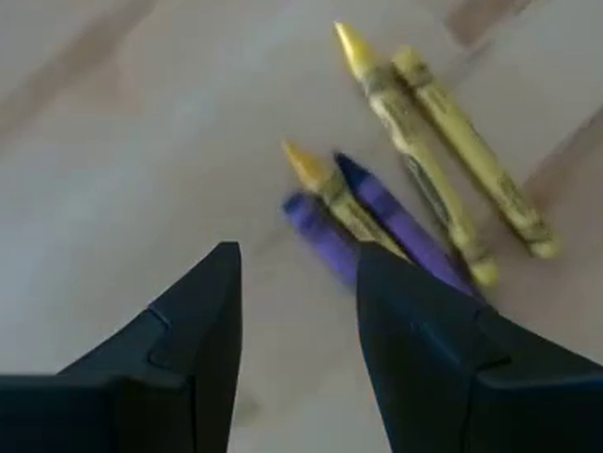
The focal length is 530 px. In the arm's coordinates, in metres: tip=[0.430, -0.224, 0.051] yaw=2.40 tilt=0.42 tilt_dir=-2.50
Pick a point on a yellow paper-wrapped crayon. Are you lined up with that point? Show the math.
Yellow paper-wrapped crayon: pixel (321, 180)
Where the gripper would land: (273, 249)
Gap right in the image: about 0.015 m
Gap up in the image: about 0.021 m
Image right, in the arm's axes = (cos(yaw), sin(yaw)) = (cos(2.40), sin(2.40)) = (-0.737, 0.675)
Image up, in the arm's axes = (-sin(yaw), cos(yaw)) = (-0.675, -0.737)
Move = gap right * image right + gap up * image up = 0.015 * (-0.737, 0.675) + 0.021 * (-0.675, -0.737) = (-0.025, -0.005) m
Goal = tip + move = (0.430, -0.224) + (-0.025, -0.005) = (0.405, -0.229) m
Distance to move = sqrt((-0.025)^2 + (-0.005)^2) = 0.025 m
Lined up (within 0.02 m)? 0.025 >= 0.02, so no
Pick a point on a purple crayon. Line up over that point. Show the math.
Purple crayon: pixel (419, 245)
Where the gripper would land: (273, 249)
Gap right in the image: about 0.045 m
Gap up in the image: about 0.001 m
Image right, in the arm's axes = (cos(yaw), sin(yaw)) = (cos(2.40), sin(2.40)) = (-0.737, 0.675)
Image up, in the arm's axes = (-sin(yaw), cos(yaw)) = (-0.675, -0.737)
Move = gap right * image right + gap up * image up = 0.045 * (-0.737, 0.675) + 0.001 * (-0.675, -0.737) = (-0.034, 0.030) m
Goal = tip + move = (0.430, -0.224) + (-0.034, 0.030) = (0.396, -0.194) m
Distance to move = sqrt((-0.034)^2 + 0.030^2) = 0.045 m
Already lined up (within 0.02 m)? 0.045 >= 0.02, so no
